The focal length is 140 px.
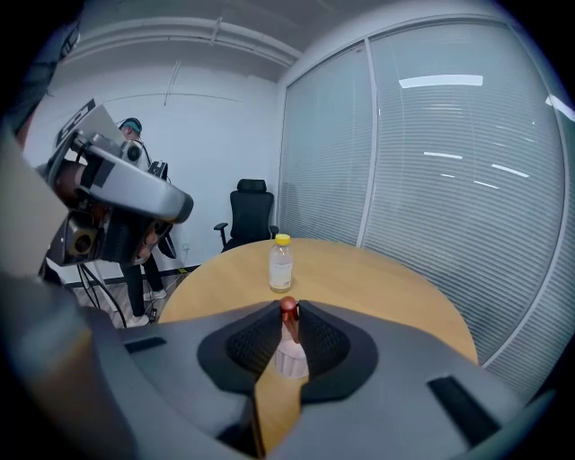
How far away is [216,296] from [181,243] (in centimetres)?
162.7

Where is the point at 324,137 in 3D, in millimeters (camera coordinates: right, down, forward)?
(294, -782, 959)

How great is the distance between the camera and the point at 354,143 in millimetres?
771

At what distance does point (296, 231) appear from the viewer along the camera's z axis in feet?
4.709

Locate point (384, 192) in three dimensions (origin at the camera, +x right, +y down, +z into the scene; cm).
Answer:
(55.6, -23.1, 68.1)

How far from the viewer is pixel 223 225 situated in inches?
54.38

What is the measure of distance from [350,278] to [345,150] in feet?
2.816

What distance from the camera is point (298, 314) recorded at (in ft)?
0.316

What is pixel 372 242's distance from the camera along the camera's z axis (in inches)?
30.75

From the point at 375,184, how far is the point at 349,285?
24.66 inches

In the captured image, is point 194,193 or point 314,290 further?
point 194,193

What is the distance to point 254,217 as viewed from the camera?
1637 mm

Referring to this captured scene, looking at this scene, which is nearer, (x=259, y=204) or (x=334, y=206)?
(x=334, y=206)

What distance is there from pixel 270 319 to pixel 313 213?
117.0 cm

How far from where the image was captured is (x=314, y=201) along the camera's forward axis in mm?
1177

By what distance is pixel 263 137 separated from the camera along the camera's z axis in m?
1.514

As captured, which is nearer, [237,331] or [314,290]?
[237,331]

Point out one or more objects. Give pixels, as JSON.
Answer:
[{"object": "pen holder", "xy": [289, 356]}, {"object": "person", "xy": [135, 286]}]
